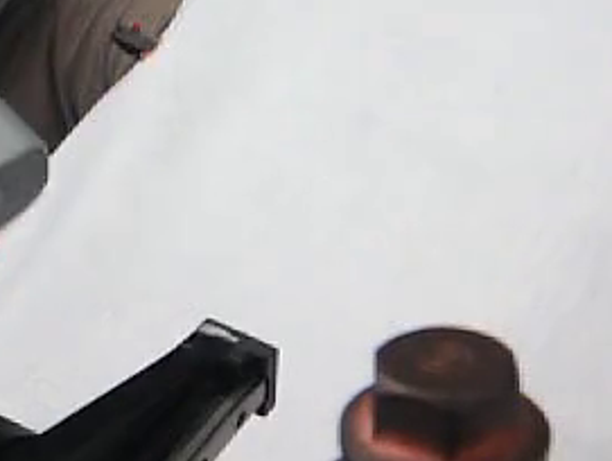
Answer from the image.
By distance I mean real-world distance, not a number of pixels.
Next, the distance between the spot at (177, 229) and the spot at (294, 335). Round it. The direct distance between the spot at (177, 229) and the spot at (294, 335) works out to 5 inches.
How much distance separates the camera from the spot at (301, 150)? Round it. The spot at (301, 150) sits 23 inches from the camera.
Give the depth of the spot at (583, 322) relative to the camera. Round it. Seen from the camera, the spot at (583, 322) lies at a depth of 16 inches.
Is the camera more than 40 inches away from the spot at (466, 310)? no
